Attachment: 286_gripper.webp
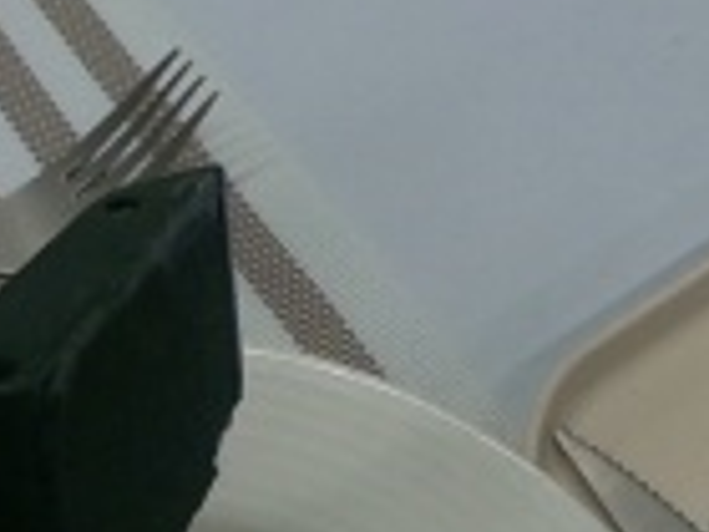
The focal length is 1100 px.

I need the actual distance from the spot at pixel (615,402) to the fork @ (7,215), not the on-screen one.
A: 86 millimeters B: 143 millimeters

B

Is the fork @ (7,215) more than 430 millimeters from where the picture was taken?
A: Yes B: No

B

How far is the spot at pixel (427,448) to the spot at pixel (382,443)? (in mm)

8 millimeters

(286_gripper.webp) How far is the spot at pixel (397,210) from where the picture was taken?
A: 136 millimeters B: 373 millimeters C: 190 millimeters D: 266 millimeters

D

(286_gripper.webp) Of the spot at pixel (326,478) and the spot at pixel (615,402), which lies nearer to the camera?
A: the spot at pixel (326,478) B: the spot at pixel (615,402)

A

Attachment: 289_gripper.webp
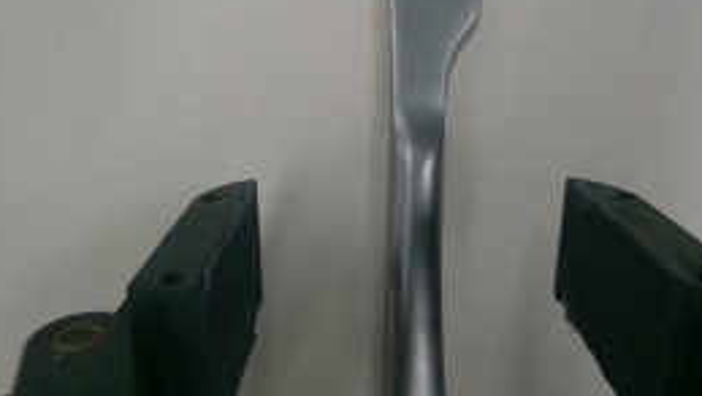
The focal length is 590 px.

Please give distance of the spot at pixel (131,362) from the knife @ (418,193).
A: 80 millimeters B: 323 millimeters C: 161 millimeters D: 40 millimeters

A

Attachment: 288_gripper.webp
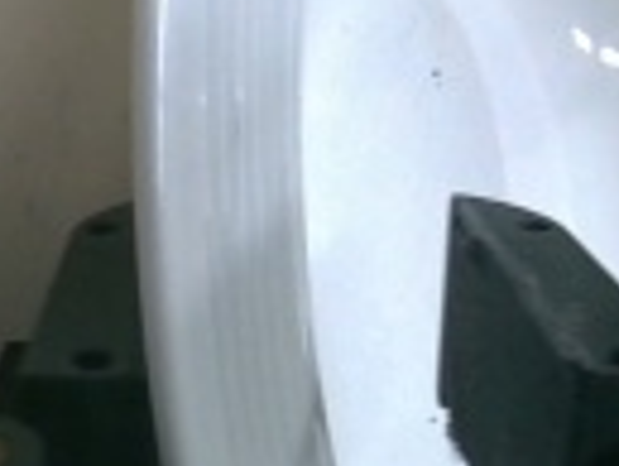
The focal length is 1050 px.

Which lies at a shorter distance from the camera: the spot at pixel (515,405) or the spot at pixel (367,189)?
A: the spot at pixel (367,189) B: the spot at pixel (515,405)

B

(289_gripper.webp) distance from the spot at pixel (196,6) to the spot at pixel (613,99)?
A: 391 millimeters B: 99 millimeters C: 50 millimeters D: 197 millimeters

B

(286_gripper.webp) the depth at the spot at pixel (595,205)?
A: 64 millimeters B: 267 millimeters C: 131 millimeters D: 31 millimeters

B

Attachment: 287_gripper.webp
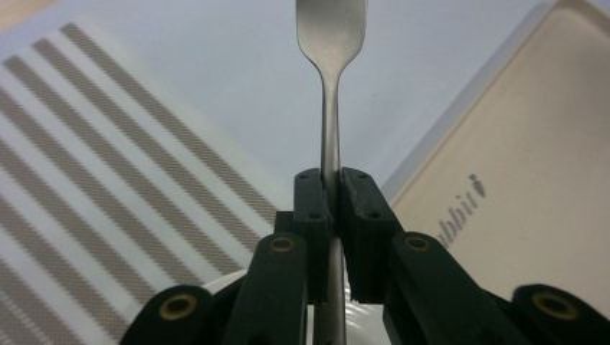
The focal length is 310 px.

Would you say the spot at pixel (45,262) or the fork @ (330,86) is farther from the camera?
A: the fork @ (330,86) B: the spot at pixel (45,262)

B

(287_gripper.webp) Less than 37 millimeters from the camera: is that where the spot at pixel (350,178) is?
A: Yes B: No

B

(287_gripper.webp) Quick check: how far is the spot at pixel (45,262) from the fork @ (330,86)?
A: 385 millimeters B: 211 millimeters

B

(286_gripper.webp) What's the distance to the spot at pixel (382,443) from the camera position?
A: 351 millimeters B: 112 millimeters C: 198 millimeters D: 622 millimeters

C

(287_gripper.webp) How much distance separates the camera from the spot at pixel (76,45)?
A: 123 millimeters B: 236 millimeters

B

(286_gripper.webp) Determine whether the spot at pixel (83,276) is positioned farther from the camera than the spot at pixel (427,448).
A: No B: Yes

A

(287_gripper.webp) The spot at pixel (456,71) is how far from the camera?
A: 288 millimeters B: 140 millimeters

A

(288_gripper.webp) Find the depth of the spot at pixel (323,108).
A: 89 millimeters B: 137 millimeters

B

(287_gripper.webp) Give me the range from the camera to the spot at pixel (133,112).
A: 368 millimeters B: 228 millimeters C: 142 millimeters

B

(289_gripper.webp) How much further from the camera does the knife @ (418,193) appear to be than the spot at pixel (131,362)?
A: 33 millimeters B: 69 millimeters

B

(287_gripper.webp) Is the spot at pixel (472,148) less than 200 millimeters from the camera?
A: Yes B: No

B

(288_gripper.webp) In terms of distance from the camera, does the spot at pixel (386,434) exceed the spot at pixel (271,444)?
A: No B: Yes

B

